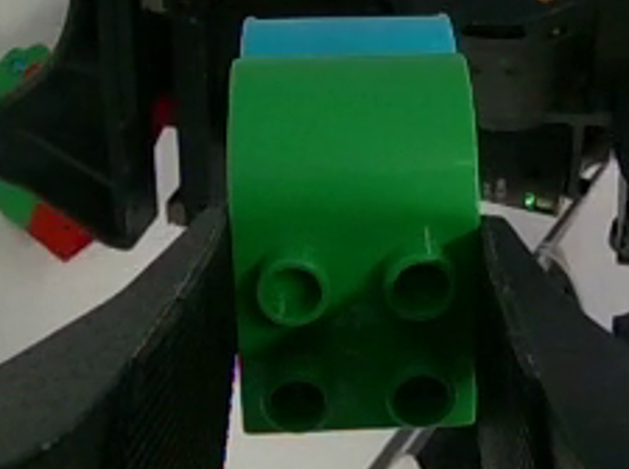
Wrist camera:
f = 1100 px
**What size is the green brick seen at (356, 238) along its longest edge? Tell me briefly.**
Looks like 5.7 cm.

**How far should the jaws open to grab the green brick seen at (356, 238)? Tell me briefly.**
The green brick seen at (356, 238): about 3.0 cm.

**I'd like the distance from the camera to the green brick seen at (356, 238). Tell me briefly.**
13.3 cm, roughly.

